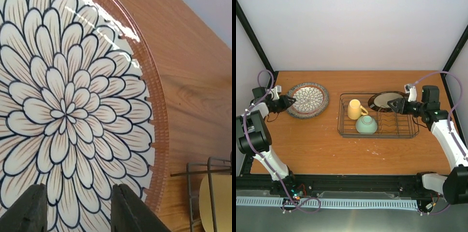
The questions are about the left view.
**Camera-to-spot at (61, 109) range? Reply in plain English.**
Depth: 18.9 centimeters.

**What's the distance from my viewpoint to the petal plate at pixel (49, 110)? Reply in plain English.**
18.1 centimeters, roughly.

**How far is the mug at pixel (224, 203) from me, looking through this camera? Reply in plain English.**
About 34.4 centimeters.

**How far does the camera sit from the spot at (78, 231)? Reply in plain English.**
17.5 centimeters, roughly.

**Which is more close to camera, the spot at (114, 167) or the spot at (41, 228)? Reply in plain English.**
The closer one is the spot at (41, 228).

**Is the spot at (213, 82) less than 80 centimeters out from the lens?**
yes

